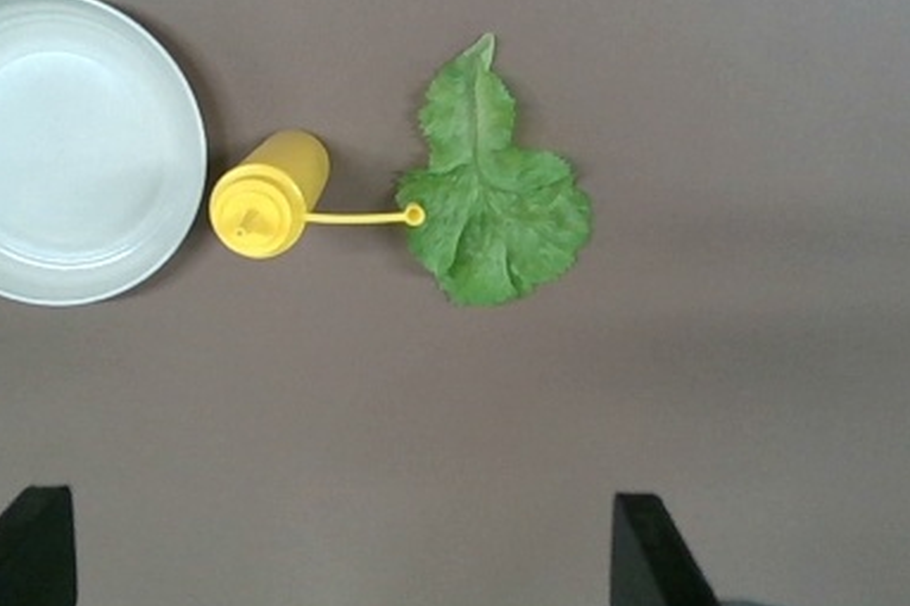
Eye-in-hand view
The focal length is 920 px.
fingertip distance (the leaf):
430 millimeters
